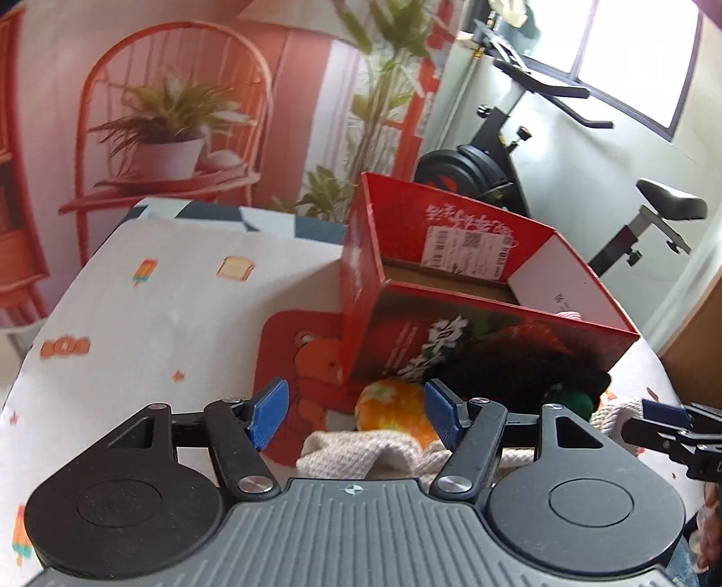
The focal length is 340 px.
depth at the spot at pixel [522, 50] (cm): 104.4
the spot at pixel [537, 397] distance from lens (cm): 27.6
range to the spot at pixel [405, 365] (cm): 26.1
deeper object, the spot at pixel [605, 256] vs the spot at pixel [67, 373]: spot at pixel [605, 256]
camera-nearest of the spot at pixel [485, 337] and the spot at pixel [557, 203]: spot at pixel [485, 337]
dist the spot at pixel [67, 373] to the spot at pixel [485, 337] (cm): 36.0
